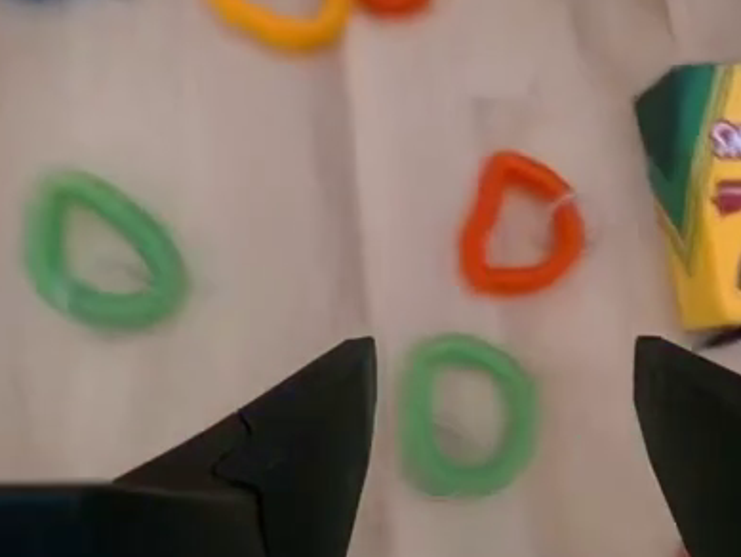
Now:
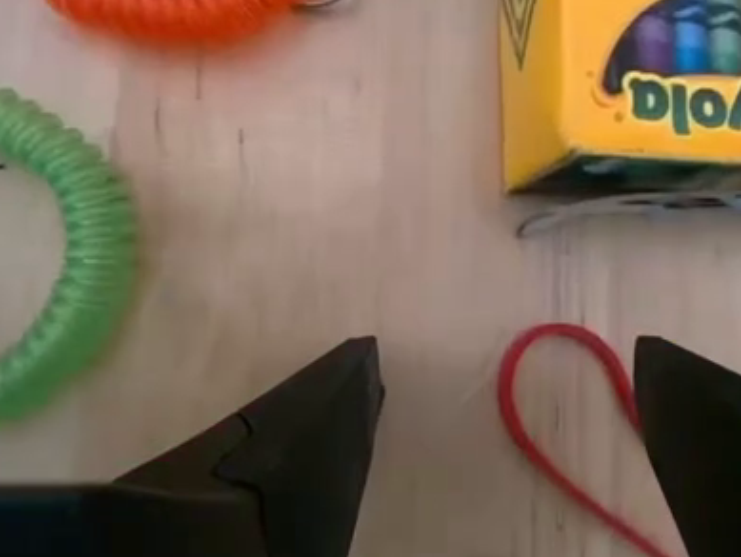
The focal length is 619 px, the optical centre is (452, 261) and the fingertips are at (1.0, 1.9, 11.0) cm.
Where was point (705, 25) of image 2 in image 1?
out of view
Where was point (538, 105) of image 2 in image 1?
[705, 298]
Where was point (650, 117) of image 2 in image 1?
out of view
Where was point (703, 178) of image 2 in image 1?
out of view
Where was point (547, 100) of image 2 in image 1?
[711, 297]
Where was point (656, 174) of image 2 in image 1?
out of view
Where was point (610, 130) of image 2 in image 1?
out of view
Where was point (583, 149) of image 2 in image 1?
[736, 321]
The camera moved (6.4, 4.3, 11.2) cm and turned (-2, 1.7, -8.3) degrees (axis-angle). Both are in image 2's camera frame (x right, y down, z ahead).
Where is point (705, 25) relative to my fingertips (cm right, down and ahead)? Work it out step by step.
Match in image 1: out of view, so can't triangulate
Depth by eye: about 10.5 cm
Right of the camera = (x - centre x) * depth / focal length = (705 - 452) * 10.5 / 619 = 4.3 cm
Down from the camera = (y - centre y) * depth / focal length = (25 - 261) * 10.5 / 619 = -4.0 cm
From the fingertips = (right, down, depth) - fingertips = (4.3, -4.0, 10.5) - (1.0, 1.9, 11.0) = (3.3, -5.9, -0.5) cm
Would closing now pinch that exact spot? no
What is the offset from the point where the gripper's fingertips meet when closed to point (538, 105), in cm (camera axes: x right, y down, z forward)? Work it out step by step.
Match in image 1: (705, 298)
Lens distortion: small
With the camera's turn undone = (705, 298) rotated by (2, -1.7, 8.3) degrees = (677, 310)
Shift in y = 310 - 105 = 205 px
Pixels from centre = 310 - 261 = 49 px
Depth = (focal length * move down - pixels from centre * move ahead) / shift = (619 * 4.3 - 49 * 11.2) / 205 = (2661.7 - 548.8) / 205 = 2112.9 / 205 = 10.3 cm
Right of the camera = (x - centre x) * depth / focal length = (538 - 452) * 10.3 / 619 = 1.4 cm
Down from the camera = (y - centre y) * depth / focal length = (105 - 261) * 10.3 / 619 = -2.6 cm
From the fingertips = (right, down, depth) - fingertips = (1.4, -2.6, 10.3) - (1.0, 1.9, 11.0) = (0.4, -4.5, -0.7) cm
Would closing now pinch that exact spot? no
